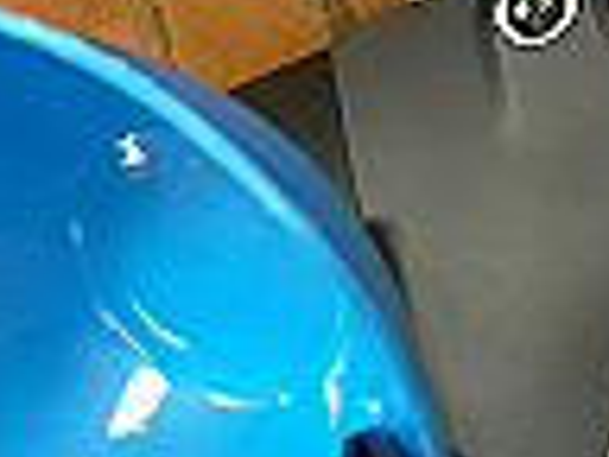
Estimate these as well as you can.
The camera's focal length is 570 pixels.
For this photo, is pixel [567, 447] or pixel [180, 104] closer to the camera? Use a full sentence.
Comparing pixel [567, 447] with pixel [180, 104], the nearer to the camera is pixel [180, 104].
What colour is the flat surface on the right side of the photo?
Dark grey
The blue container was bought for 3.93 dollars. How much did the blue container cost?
The blue container cost 3.93 dollars.
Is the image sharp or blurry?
Blurry and low resolution
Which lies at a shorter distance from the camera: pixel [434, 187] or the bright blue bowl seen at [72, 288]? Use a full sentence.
Out of pixel [434, 187] and the bright blue bowl seen at [72, 288], closest to the camera is the bright blue bowl seen at [72, 288].
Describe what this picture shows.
A close-up of a shiny blue rounded container beside a dark grey flat surface, with an orange-brown surface behind them.
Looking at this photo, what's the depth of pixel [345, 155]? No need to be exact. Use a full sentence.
From the lens, pixel [345, 155] is about 51 cm away.
